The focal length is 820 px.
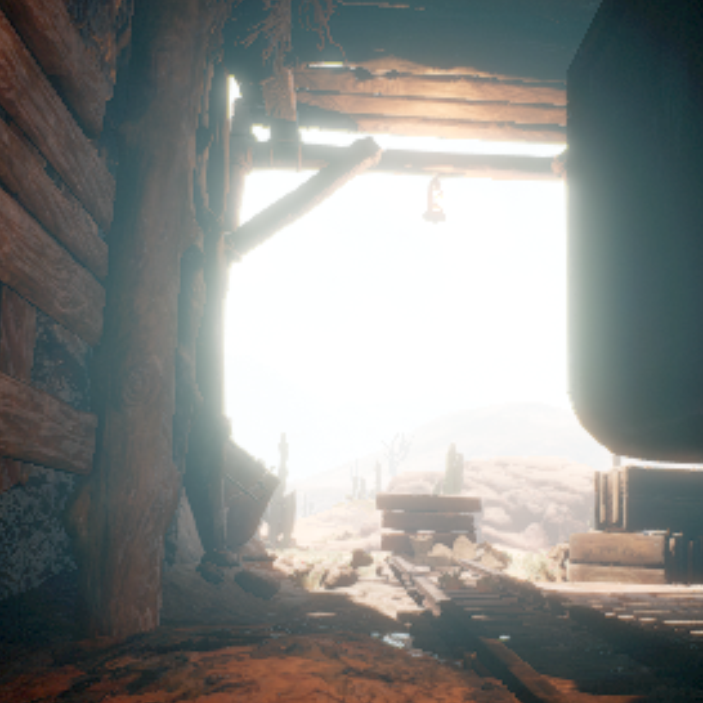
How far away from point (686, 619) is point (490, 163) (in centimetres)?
520

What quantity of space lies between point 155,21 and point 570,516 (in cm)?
3402

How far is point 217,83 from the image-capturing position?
252 inches

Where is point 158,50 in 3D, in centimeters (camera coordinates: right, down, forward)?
(-83, -130, 369)

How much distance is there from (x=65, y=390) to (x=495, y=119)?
5.32 meters

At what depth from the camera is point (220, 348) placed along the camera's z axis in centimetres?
690

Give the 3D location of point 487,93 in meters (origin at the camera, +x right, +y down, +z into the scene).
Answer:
(1.29, -2.40, 7.77)

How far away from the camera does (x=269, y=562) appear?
677 cm

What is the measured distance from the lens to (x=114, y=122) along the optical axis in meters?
4.95

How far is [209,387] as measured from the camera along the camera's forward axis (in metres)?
6.90

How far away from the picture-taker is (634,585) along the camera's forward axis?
6954 millimetres

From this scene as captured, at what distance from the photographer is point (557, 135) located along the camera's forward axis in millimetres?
8445

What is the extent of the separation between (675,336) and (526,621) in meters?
3.62

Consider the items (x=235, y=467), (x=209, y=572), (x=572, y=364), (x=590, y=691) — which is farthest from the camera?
(x=235, y=467)

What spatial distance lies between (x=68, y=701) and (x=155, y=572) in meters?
1.14

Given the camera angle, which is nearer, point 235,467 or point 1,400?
point 1,400

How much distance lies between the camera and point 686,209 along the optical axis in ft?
3.43

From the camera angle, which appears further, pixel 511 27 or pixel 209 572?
pixel 511 27

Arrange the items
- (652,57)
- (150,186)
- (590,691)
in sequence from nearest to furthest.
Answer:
(652,57), (590,691), (150,186)

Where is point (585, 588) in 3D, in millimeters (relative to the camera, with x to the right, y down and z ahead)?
(2016, 2035, 6872)

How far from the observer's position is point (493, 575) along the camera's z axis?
22.3 ft

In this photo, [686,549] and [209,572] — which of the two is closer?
[209,572]

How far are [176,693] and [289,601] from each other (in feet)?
10.7
